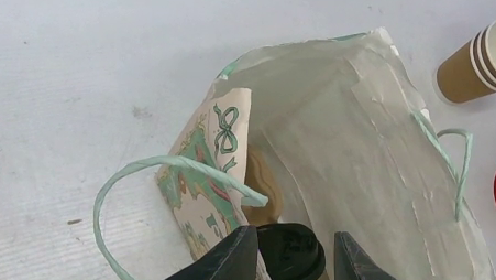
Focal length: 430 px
How far to the side of the end effector does the bag at column 335, row 118 lie? No need to be exact.
=> For the bag at column 335, row 118: 25 millimeters right.
How far is it, along the gripper's heading, from the fingertips to the bag at column 335, row 118? No need to be exact.
=> Roughly 182 millimeters ahead of the tips.
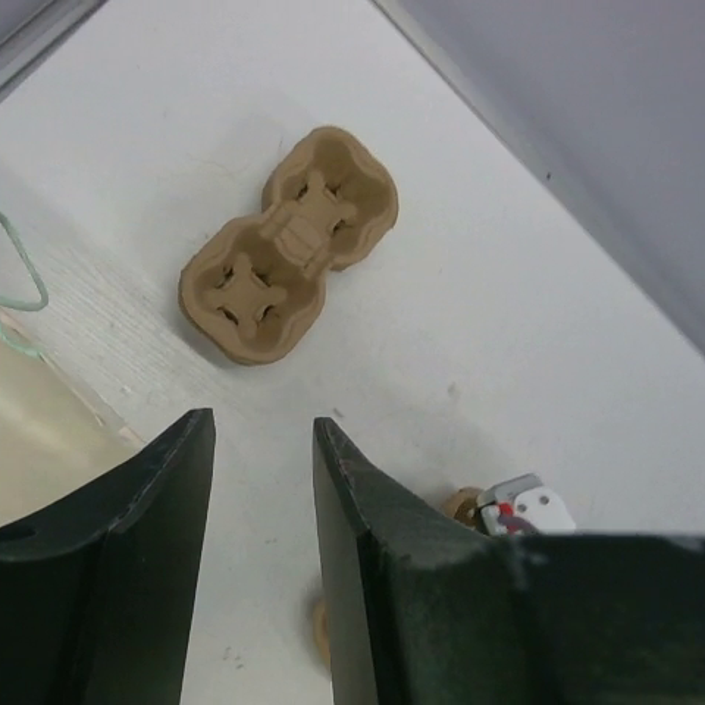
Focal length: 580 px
How far to the side of the end effector does the tan pulp cup carrier at column 251, row 290 lie? No need to be exact.
=> For the tan pulp cup carrier at column 251, row 290: 24 millimeters left.
How far is it, along the gripper's heading, from the fingertips to the tan pulp cup carrier at column 251, row 290? No need to be exact.
=> Roughly 278 millimeters ahead of the tips.
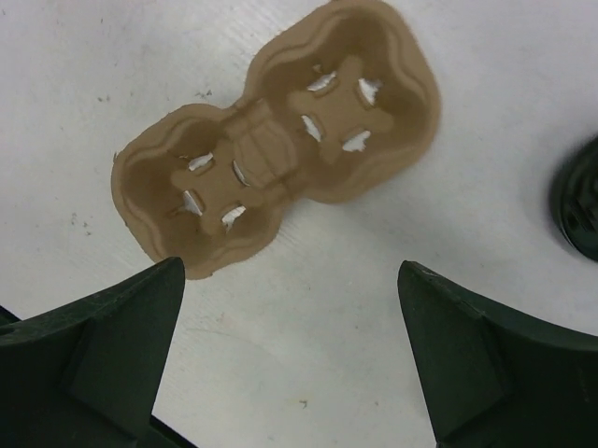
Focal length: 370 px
How far to the side of the end effector does the tan pulp cup carrier at column 256, row 154 lie? No need to be exact.
=> For the tan pulp cup carrier at column 256, row 154: 22 millimeters left.
How far is it, along the gripper's heading, from the fingertips to the tan pulp cup carrier at column 256, row 154? No need to be exact.
=> Roughly 95 millimeters ahead of the tips.
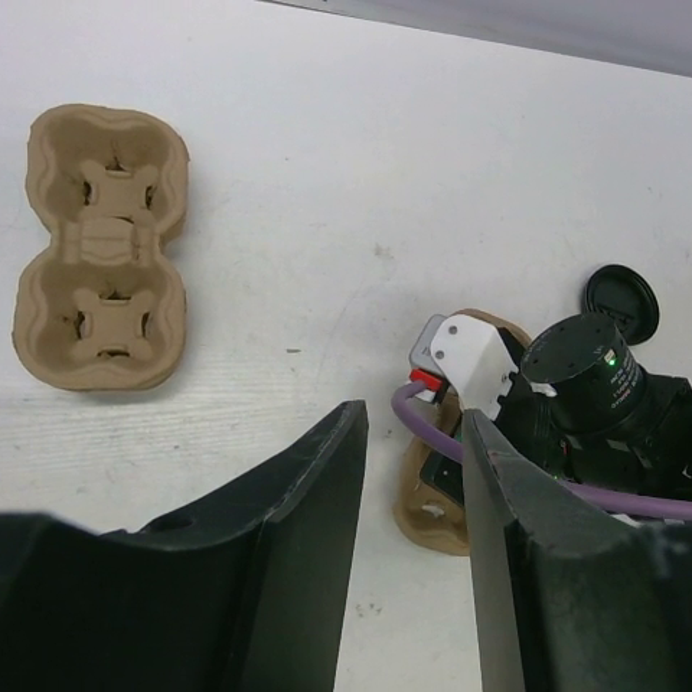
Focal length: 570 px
How far to the side of the end effector does the tan pulp cup carrier at column 103, row 303 lie? No need to be exact.
=> For the tan pulp cup carrier at column 103, row 303: 249 millimeters left.
How far is it, along the gripper's heading, from the fingertips to the tan pulp cup carrier at column 103, row 303? No need to be exact.
=> Roughly 216 millimeters ahead of the tips.
